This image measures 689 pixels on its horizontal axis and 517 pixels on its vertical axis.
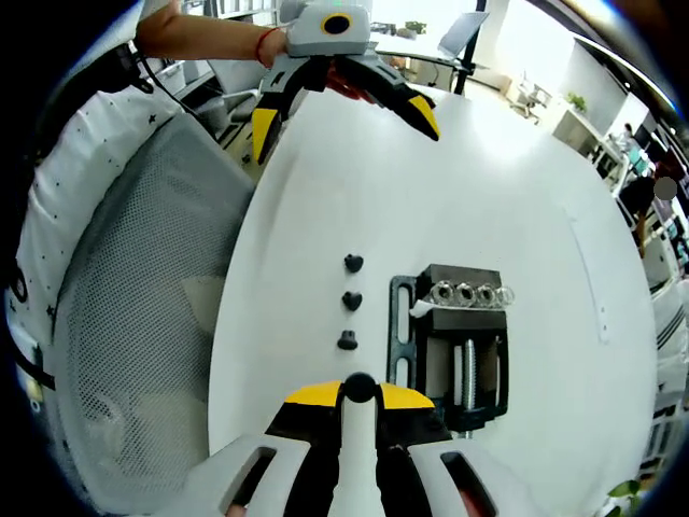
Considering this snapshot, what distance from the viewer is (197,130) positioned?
184mm

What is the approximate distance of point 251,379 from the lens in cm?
19.0

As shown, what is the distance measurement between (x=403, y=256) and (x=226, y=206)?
0.23 metres

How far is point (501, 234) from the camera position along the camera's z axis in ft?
0.89

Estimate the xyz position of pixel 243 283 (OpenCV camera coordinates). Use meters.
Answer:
(-0.121, 0.008, 0.228)

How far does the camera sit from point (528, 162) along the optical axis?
0.37m

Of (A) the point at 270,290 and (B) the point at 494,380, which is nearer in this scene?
(B) the point at 494,380

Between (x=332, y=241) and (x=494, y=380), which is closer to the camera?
(x=494, y=380)

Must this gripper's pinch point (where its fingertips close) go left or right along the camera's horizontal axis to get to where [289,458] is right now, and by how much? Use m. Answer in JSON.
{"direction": "left", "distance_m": 0.023}

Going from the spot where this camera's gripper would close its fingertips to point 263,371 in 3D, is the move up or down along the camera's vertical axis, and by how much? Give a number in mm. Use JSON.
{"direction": "down", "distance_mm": 29}

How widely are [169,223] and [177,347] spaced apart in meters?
0.13

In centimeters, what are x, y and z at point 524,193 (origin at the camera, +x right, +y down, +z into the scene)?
(31.0, -15.3, 31.6)

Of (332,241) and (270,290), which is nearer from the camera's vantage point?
(270,290)

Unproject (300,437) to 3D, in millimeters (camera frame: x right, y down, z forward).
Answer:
(-18, 52, 59)

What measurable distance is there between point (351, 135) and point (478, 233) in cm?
26.0

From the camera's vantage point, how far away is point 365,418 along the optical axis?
0.597 ft

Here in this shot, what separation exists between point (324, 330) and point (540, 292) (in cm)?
28.7

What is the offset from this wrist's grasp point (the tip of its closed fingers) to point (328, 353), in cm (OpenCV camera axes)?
(-2.9, 1.1, 8.0)

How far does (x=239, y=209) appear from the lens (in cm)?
27.1

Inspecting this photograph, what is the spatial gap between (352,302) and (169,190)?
0.24m

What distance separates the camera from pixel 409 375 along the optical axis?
0.20 meters

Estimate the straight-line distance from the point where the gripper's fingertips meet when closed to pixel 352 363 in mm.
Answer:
80

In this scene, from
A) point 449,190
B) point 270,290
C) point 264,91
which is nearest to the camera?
point 264,91

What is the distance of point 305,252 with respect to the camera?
0.25 meters

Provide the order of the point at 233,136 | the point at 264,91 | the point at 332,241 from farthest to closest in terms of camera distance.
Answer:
the point at 233,136 → the point at 332,241 → the point at 264,91

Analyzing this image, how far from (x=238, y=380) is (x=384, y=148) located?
377 millimetres

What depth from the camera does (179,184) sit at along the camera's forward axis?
0.19m
